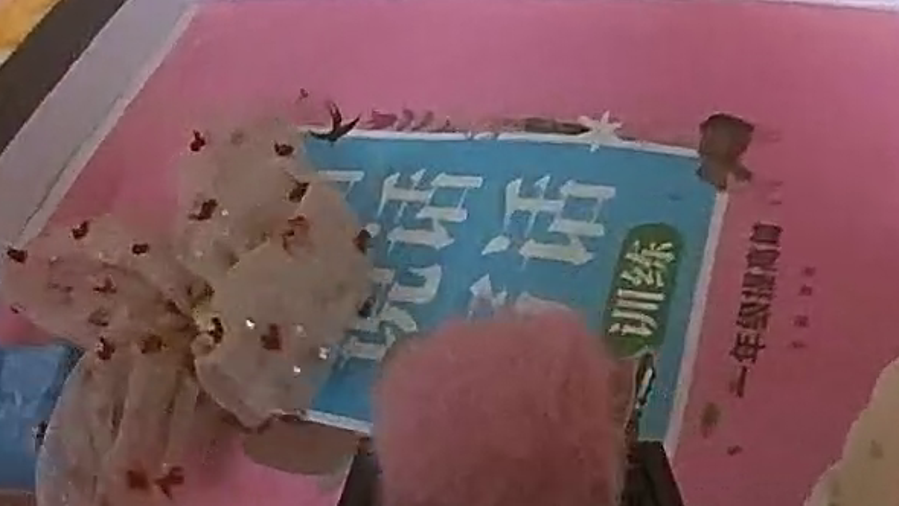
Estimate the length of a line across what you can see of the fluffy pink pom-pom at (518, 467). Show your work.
Actual span ~ 2.8 cm
Opposite edges: (380, 467), (625, 467)
Span in pixels = 625 - 380 = 245 px
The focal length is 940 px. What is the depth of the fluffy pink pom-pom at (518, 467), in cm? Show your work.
Depth = focal length * actual span / span in pixels = 940 * 2.8 / 245 = 10.7 cm
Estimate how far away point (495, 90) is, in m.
0.248
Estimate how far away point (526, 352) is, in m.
0.106
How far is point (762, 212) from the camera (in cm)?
20.2
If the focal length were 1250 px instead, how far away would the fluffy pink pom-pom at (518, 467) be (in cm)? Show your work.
Depth = focal length * actual span / span in pixels = 1250 * 2.8 / 245 = 14.3 cm
